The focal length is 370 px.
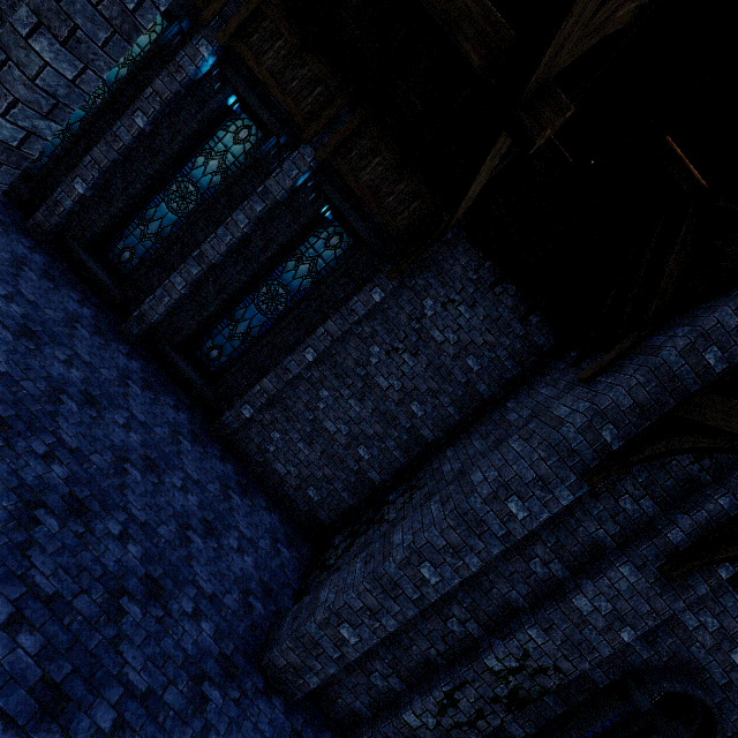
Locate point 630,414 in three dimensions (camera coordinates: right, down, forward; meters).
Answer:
(3.25, 0.57, 4.59)

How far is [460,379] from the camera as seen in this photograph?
26.1 feet

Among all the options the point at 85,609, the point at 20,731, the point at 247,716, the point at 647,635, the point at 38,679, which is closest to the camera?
the point at 20,731

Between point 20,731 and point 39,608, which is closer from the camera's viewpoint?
point 20,731

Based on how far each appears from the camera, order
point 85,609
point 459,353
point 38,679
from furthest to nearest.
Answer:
1. point 459,353
2. point 85,609
3. point 38,679

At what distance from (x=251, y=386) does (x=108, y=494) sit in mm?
3588

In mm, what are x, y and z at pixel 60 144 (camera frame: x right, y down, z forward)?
(-7001, -5090, 8375)

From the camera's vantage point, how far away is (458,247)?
763 centimetres

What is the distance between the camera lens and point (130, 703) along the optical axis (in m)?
3.97

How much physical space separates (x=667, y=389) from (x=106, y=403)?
8584 mm

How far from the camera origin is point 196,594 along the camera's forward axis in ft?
17.8

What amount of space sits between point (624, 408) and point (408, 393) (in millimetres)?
4184

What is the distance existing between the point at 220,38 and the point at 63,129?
166 inches

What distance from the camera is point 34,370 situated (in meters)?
5.84

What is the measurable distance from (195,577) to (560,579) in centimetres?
537

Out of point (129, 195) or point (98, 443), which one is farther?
point (129, 195)

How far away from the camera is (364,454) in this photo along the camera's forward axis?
27.3ft

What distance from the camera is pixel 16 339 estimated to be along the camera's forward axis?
235 inches

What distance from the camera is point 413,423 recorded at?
26.7ft

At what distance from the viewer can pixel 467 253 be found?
763 cm

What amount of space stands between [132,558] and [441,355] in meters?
6.29

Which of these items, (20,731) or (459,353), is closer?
(20,731)

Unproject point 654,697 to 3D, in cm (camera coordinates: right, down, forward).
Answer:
(450, 517, 582)
